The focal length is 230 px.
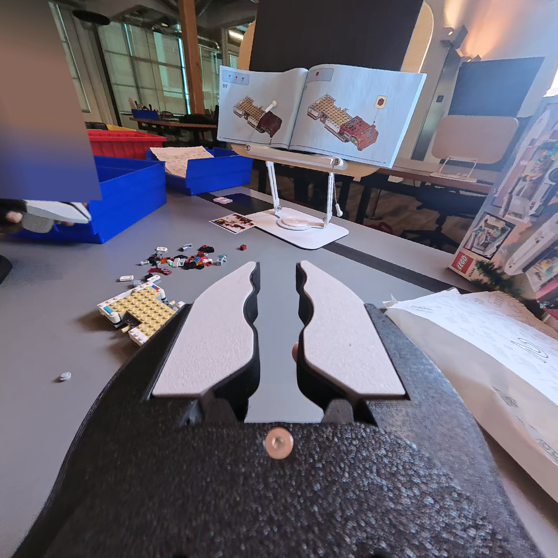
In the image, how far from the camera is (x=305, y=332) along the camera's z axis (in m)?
0.082

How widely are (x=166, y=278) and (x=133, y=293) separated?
69 millimetres

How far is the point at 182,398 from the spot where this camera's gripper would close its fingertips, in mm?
95

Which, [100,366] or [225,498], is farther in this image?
[100,366]

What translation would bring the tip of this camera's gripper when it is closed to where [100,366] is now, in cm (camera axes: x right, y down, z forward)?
(-17.3, 9.3, 8.3)

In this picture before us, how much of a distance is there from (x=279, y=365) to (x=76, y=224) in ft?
1.359

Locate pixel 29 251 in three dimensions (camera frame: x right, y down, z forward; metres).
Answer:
(-0.415, -0.046, 0.389)

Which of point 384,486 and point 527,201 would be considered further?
point 527,201

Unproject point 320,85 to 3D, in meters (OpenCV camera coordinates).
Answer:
(0.068, -0.317, 0.384)

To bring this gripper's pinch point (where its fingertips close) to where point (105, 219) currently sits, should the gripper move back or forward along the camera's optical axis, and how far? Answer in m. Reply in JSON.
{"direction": "forward", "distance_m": 0.278}

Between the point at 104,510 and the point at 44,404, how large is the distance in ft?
0.771

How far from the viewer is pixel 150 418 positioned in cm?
5.8

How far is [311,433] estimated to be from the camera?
5.1 cm

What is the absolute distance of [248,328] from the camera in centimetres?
8.3

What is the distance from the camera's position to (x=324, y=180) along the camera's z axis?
1.877 metres

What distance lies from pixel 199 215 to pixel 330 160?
1.122 feet

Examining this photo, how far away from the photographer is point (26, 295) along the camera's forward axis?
30.2 centimetres

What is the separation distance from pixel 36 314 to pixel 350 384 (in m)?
0.373

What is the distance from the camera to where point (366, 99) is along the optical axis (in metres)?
0.366

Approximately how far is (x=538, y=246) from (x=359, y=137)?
0.295m

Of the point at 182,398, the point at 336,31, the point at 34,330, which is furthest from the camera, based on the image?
the point at 336,31

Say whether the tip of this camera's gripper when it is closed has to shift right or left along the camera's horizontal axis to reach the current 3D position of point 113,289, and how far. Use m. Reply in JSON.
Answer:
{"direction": "left", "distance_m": 0.229}

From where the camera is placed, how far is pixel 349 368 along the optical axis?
0.069 m

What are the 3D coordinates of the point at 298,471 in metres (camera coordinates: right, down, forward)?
(0.004, 0.037, 0.045)

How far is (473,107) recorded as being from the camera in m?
1.212

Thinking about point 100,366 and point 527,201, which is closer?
point 100,366

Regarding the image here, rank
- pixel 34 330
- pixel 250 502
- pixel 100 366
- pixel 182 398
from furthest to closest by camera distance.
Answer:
pixel 34 330
pixel 100 366
pixel 182 398
pixel 250 502
